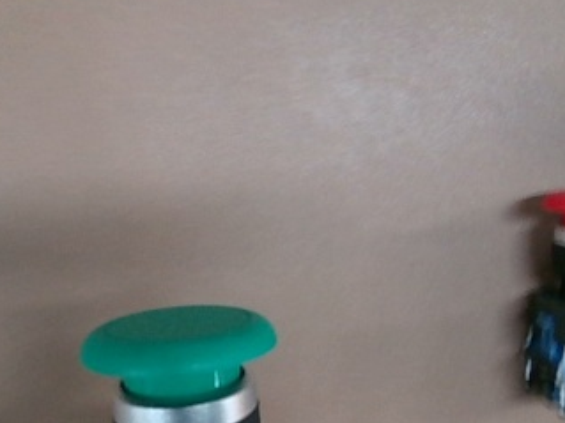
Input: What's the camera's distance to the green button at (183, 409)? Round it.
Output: around 12 cm
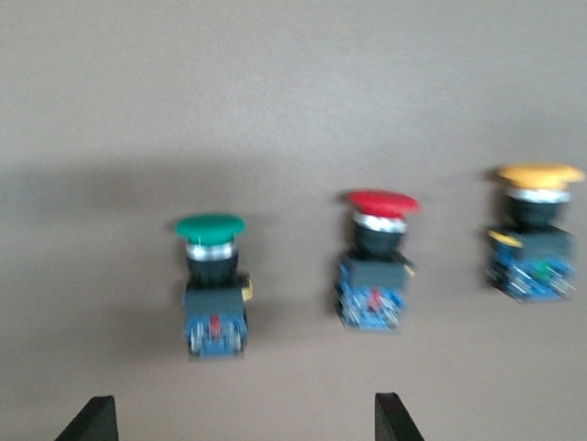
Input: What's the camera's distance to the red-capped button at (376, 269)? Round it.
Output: around 25 cm
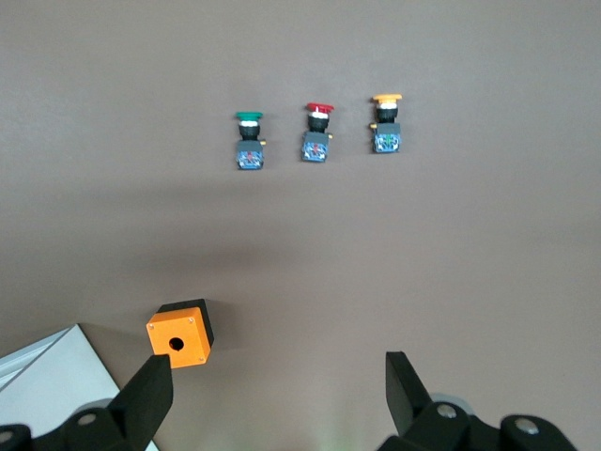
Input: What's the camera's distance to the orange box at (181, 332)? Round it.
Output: around 53 cm
